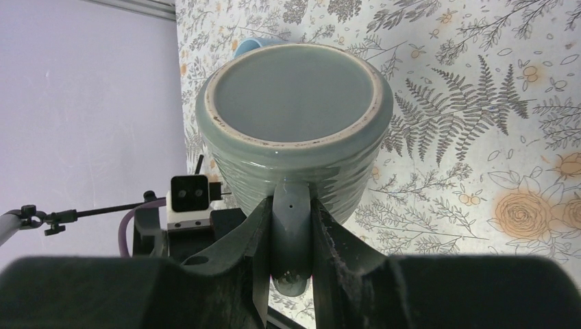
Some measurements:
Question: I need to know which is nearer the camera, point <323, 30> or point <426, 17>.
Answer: point <426, 17>

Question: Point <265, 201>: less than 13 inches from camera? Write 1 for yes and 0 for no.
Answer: 1

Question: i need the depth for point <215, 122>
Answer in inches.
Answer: 5.4 inches, roughly.

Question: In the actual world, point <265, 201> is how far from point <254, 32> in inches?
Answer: 18.5 inches

